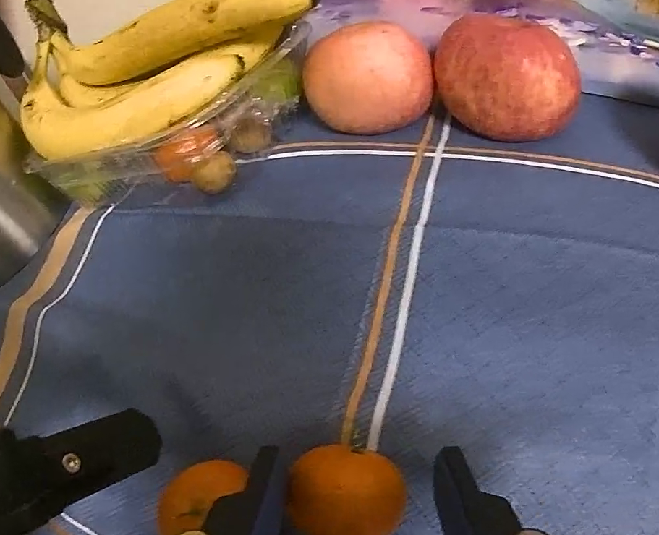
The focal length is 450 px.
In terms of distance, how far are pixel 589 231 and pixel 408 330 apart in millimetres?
95

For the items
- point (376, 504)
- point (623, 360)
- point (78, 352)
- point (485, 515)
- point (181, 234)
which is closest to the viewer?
point (485, 515)

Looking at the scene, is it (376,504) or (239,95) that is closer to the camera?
(376,504)

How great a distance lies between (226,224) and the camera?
0.228 metres

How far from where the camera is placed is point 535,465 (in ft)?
0.402

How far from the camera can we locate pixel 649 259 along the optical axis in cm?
15.6

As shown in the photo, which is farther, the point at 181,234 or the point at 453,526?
the point at 181,234

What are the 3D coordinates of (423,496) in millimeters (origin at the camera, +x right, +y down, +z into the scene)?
(30, 73, 127)

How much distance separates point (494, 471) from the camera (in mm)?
125

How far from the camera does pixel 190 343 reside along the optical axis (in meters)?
0.187

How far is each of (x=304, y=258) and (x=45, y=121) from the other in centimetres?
20.0

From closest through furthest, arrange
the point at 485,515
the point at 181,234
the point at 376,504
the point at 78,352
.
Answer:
1. the point at 485,515
2. the point at 376,504
3. the point at 78,352
4. the point at 181,234

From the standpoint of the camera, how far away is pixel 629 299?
0.147m

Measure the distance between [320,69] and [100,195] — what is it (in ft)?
0.548

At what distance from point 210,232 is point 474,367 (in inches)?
5.85

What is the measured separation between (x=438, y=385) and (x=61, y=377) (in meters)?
0.187

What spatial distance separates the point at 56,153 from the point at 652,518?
13.49 inches

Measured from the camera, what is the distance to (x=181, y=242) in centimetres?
22.9

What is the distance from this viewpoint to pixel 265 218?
22.2 centimetres

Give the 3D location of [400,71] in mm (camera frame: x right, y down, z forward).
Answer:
(35, -104, 213)

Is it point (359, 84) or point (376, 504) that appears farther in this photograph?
point (359, 84)

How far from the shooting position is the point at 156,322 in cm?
20.0

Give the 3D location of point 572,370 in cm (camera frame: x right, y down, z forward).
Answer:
(8.7, 3.4, 13.8)
